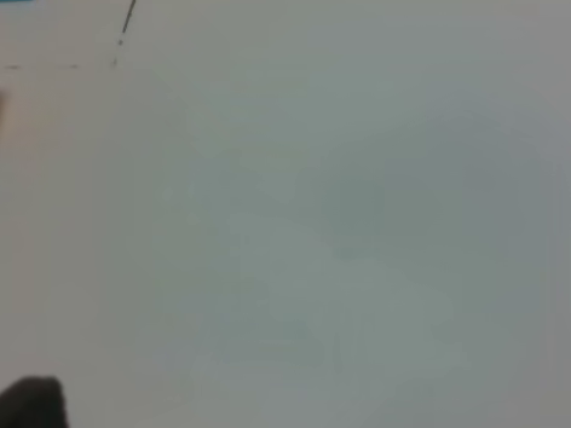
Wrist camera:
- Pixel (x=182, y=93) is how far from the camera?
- ~468 mm
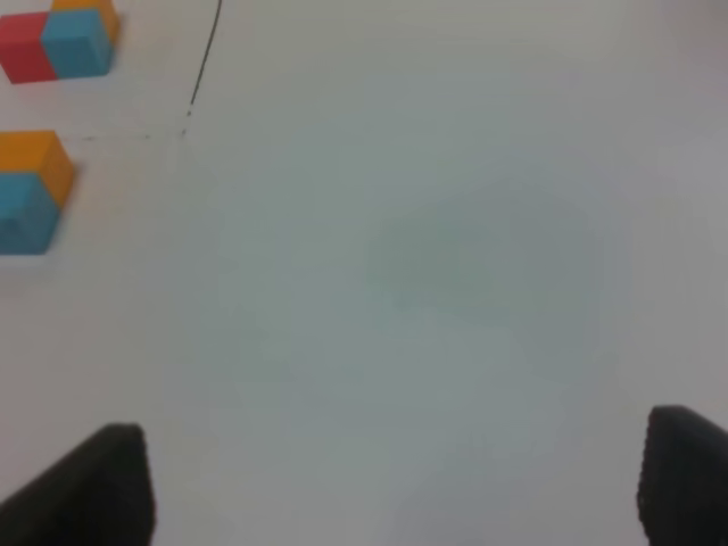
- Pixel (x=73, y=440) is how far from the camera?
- ~344 mm
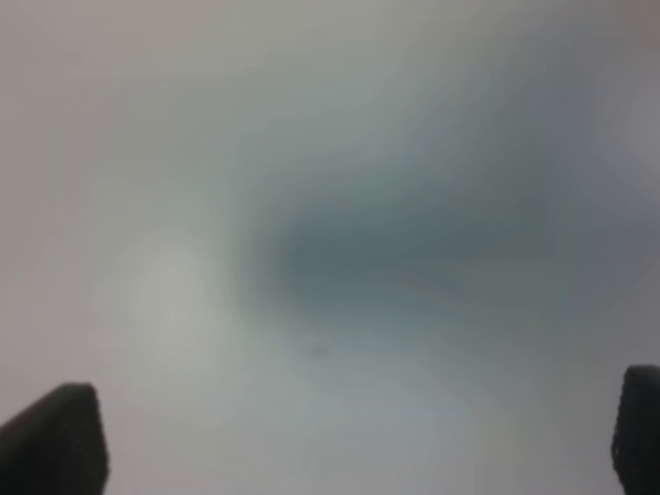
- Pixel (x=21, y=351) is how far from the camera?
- ~192 mm
